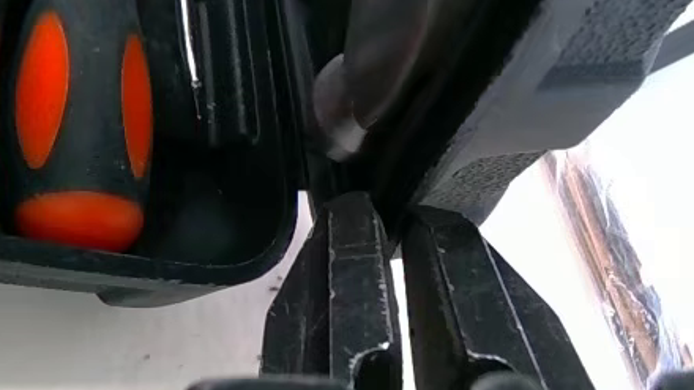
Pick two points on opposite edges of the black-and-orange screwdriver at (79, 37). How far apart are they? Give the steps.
True size ~ 2.3 cm
Opposite edges: (22, 37), (141, 37)
Size in the image = 141 - 22 = 119 px
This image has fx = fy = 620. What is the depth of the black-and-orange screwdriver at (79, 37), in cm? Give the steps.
Depth = focal length * true size / size in the image = 620 * 2.3 / 119 = 12.0 cm
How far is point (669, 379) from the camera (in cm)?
6.3
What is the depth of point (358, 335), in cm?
6.6
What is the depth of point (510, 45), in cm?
7.3
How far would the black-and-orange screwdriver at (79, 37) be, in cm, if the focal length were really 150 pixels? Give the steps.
Depth = focal length * true size / size in the image = 150 * 2.3 / 119 = 2.9 cm
